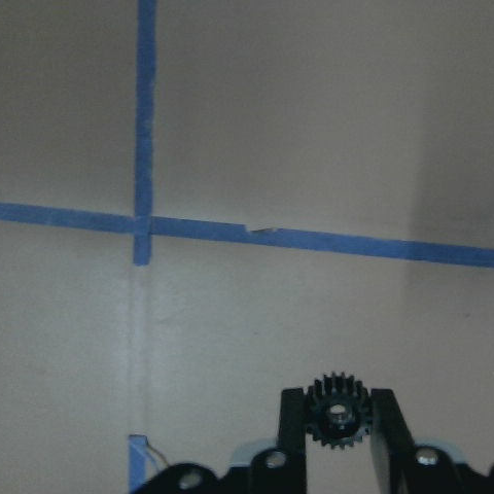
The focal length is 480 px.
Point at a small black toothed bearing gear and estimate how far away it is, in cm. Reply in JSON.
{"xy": [339, 419], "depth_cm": 14.9}
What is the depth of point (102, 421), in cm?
27.5
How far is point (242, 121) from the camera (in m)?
0.24
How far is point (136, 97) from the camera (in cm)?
24.1
